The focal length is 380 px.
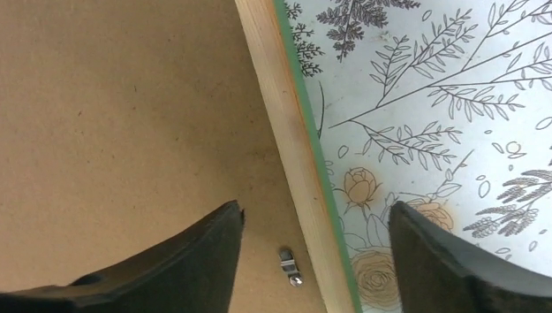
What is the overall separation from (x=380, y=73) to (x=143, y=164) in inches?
5.06

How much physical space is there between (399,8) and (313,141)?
0.229 feet

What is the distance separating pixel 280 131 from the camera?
0.587 ft

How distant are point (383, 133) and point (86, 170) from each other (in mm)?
158

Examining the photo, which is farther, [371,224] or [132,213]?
[132,213]

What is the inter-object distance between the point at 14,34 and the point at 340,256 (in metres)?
0.20

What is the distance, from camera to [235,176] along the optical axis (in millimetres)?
197

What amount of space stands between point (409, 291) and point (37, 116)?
0.664ft

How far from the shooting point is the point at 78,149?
0.699 feet

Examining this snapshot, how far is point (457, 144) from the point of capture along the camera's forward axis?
0.17 meters

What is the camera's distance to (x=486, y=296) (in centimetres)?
5.9

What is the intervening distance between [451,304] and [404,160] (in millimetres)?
112

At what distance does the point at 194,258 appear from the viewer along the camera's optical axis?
9.6cm

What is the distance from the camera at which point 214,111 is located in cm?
19.1

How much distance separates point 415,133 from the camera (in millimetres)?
174

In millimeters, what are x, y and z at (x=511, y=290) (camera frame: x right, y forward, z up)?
(39, 58, -22)

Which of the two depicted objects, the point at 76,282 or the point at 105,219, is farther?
the point at 105,219

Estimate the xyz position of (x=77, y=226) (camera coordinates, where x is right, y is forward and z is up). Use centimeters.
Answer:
(-11.2, 22.8, -4.0)

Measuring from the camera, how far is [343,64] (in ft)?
0.57

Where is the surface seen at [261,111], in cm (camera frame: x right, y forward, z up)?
(-0.6, 18.4, 2.1)

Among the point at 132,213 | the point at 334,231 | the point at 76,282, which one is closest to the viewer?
the point at 76,282

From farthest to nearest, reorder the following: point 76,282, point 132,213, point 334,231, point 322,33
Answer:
point 132,213, point 334,231, point 322,33, point 76,282
